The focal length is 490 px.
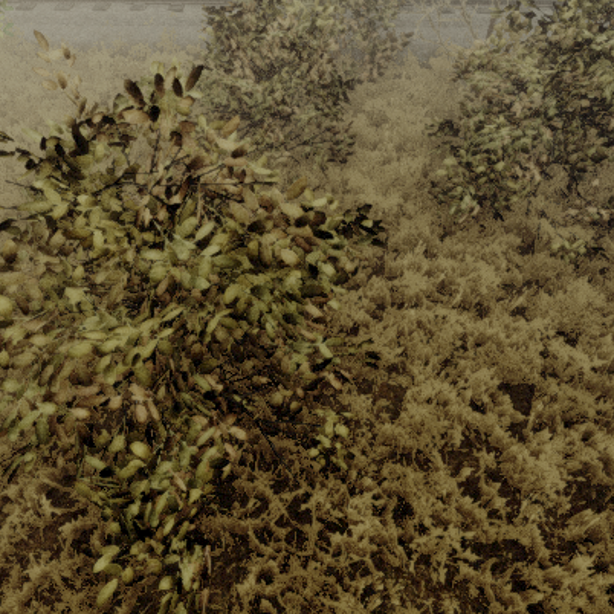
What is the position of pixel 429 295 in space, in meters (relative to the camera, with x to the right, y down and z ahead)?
(1.72, -0.20, 7.08)

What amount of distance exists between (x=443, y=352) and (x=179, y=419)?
3.75 meters

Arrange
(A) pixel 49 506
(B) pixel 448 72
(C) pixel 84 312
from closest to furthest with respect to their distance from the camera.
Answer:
(C) pixel 84 312 → (A) pixel 49 506 → (B) pixel 448 72

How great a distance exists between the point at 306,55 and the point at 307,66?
0.14 meters

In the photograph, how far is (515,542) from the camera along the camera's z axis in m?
5.19

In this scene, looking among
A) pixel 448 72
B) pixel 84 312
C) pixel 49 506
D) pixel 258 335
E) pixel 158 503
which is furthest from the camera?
pixel 448 72

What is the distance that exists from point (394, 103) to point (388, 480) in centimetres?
761

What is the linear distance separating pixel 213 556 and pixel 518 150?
615 centimetres

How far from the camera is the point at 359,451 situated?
5.25m

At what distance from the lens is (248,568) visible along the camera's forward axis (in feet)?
15.5

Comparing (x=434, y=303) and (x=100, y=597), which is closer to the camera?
(x=100, y=597)

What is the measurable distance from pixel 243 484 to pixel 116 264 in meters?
2.49

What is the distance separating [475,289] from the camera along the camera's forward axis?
6869 mm

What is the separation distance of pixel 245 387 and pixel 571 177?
17.3 feet

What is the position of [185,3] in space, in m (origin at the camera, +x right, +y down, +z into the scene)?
(-3.26, -8.12, 12.04)

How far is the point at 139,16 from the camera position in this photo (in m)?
11.6

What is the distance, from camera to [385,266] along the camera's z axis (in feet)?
23.5

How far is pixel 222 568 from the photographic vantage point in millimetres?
4871

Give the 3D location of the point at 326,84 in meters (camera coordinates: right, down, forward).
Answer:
(0.27, -3.30, 6.91)

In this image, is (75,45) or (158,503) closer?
(158,503)

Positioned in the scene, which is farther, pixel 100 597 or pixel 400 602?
pixel 400 602

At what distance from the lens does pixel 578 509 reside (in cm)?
542

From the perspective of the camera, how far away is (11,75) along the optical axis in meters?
10.3
